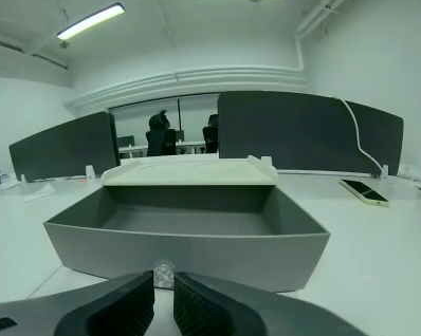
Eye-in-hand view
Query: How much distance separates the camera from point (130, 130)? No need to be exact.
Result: The depth at point (130, 130) is 367 cm.
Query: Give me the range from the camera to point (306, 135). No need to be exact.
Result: Relative to the camera, point (306, 135) sits at a depth of 50 cm.
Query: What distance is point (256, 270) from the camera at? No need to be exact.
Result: From the lens, point (256, 270) is about 12 cm away.
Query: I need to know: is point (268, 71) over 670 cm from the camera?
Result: No.
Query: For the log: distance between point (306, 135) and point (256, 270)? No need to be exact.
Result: The straight-line distance between point (306, 135) and point (256, 270) is 50 cm.
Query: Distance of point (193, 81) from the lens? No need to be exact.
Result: Seen from the camera, point (193, 81) lies at a depth of 312 cm.
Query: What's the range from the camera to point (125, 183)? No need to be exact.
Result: The z-distance from the camera to point (125, 183) is 19 cm.
